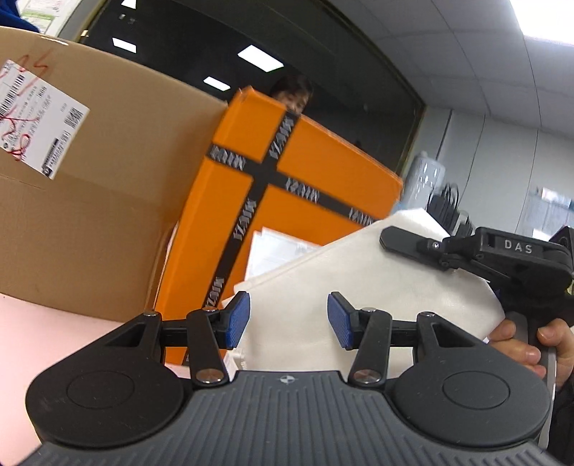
> Report the depth value at pixel 302,65. Measure in meters.
~3.04 m.
> Report the depth value at pixel 135,84. Measure in meters.
~0.19 m.
> Report the depth value at pixel 100,189. Measure in meters.
~0.21 m.
> Report the depth value at pixel 401,120. Measure in meters.
~2.96 m.
> Report the depth value at pixel 191,37. Measure in meters.
~2.38 m.
> Report the depth value at pixel 461,54. Measure in meters.
~1.49 m.
